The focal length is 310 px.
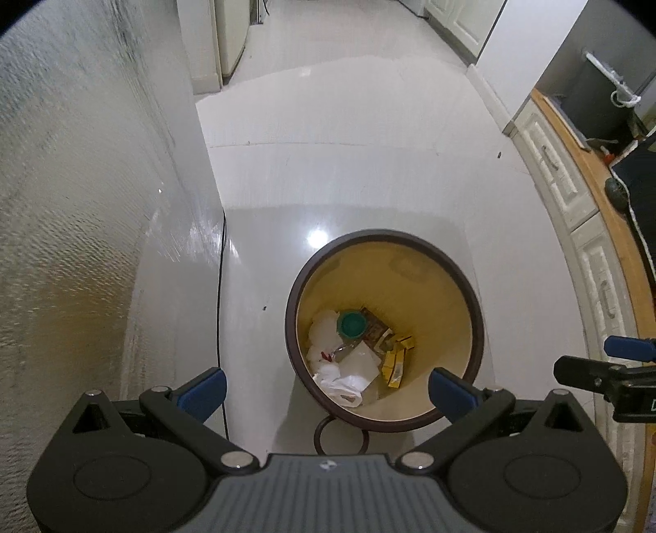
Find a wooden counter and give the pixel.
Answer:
(593, 169)

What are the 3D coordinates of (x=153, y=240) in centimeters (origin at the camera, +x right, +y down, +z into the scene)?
(-16.6, -5.7, 25.5)

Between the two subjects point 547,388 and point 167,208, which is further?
point 547,388

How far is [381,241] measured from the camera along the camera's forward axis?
0.395 metres

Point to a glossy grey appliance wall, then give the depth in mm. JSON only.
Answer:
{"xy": [82, 205], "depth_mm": 135}

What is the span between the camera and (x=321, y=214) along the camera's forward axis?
2.252 ft

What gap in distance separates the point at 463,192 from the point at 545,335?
458 millimetres

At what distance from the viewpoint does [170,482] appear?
0.047 m

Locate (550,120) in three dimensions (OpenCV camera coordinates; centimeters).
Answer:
(73.1, -59.3, 67.7)

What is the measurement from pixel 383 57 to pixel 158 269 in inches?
52.40

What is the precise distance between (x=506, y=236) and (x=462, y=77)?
3.059ft

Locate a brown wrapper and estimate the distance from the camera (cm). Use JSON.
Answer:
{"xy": [375, 328], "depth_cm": 59.1}

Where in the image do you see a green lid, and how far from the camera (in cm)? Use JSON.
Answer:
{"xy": [353, 323], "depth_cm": 58.2}

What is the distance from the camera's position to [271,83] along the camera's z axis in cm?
85.0

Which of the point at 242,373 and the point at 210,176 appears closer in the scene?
the point at 210,176

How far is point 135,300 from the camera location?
0.220 m

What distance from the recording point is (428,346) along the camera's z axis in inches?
19.17

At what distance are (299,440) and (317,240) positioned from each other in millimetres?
412

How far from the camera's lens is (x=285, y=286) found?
620 mm

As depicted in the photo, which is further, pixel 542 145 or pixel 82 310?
pixel 542 145

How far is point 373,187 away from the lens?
73.1 centimetres

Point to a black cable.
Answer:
(219, 311)
